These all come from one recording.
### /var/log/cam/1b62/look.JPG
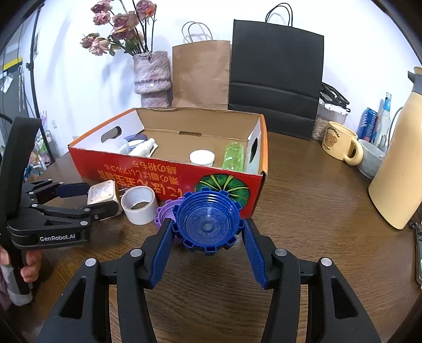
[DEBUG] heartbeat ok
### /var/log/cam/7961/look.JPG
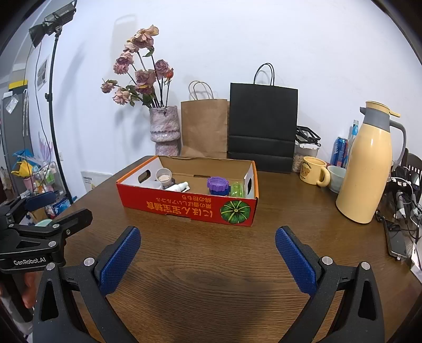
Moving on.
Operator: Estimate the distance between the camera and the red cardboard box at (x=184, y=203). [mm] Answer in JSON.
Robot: {"value_mm": 323}
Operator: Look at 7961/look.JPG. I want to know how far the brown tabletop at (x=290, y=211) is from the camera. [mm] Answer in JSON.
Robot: {"value_mm": 360}
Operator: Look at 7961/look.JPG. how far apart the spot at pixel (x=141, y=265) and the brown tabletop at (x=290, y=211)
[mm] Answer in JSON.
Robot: {"value_mm": 349}
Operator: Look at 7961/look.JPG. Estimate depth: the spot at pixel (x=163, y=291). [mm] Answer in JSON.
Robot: {"value_mm": 187}
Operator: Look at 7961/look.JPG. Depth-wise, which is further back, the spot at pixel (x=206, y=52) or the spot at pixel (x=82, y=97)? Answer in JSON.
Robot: {"value": "spot at pixel (x=82, y=97)"}
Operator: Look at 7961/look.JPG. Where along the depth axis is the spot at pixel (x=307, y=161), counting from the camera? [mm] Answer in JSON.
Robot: {"value_mm": 479}
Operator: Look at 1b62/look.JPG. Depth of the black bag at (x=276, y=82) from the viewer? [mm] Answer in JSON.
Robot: {"value_mm": 341}
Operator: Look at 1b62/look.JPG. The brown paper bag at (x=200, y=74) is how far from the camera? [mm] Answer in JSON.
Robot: {"value_mm": 425}
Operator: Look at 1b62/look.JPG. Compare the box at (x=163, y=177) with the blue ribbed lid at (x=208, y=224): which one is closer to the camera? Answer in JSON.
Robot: {"value": "blue ribbed lid"}
